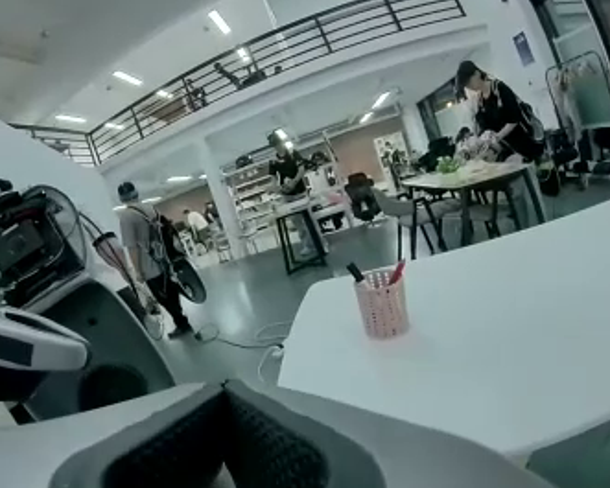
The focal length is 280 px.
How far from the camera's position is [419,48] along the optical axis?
4060 millimetres

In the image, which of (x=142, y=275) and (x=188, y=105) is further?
(x=188, y=105)

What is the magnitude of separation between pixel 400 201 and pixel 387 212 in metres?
0.184

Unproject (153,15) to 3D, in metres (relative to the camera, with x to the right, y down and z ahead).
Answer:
(-2.516, -4.327, 3.788)

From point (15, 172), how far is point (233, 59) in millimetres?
4128

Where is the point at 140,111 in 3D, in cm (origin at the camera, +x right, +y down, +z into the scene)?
(-305.3, -264.4, 447.4)

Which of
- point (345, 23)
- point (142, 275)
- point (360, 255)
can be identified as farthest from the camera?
point (345, 23)

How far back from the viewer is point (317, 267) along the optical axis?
3424 mm

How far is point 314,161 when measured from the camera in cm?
469.2

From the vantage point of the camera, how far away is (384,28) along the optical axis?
4089mm

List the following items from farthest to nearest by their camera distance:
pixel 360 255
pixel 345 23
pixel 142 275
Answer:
1. pixel 345 23
2. pixel 360 255
3. pixel 142 275

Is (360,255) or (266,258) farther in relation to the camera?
(266,258)

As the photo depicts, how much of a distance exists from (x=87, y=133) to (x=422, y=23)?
6.562 m

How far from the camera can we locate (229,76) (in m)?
4.421

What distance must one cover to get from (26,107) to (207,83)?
4541 millimetres

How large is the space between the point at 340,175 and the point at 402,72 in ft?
7.248

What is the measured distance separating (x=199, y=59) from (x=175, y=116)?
1814 millimetres

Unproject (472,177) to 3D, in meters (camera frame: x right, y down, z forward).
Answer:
(1.101, -0.416, 1.765)

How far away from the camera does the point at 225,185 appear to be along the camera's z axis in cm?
469.1

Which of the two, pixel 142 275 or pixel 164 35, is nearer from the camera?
pixel 142 275

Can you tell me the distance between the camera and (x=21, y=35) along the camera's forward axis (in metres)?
2.581

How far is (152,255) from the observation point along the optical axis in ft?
7.176

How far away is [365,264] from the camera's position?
3.087 meters
